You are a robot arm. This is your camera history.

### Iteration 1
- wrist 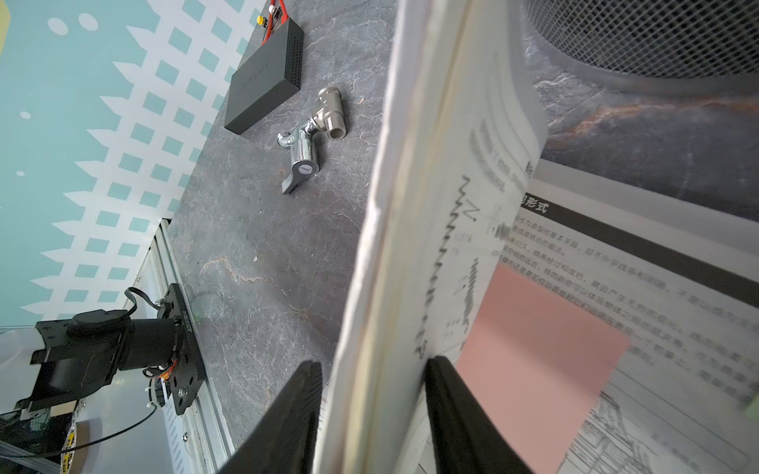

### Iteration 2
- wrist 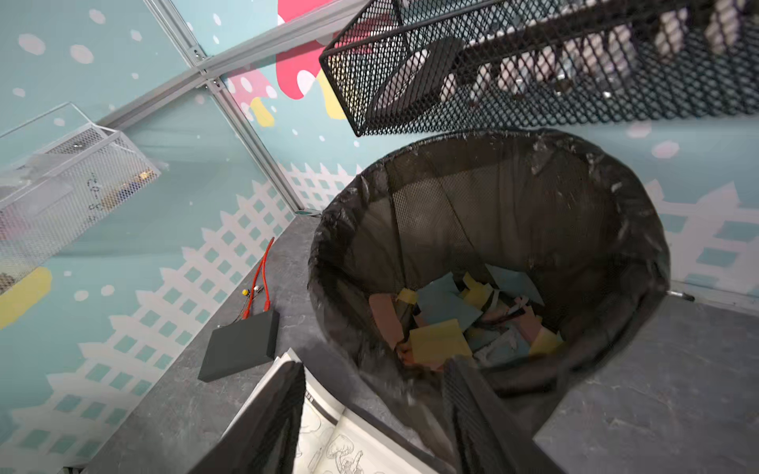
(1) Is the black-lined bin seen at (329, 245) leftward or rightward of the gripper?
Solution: left
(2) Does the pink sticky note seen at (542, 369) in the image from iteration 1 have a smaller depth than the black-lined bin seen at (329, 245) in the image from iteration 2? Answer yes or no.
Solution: yes
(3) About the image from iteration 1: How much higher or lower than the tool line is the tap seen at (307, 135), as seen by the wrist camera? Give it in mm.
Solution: 44 up
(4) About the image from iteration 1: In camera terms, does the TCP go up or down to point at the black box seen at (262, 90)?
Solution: up
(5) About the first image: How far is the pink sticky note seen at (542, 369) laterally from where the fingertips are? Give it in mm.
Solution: 93 to the right
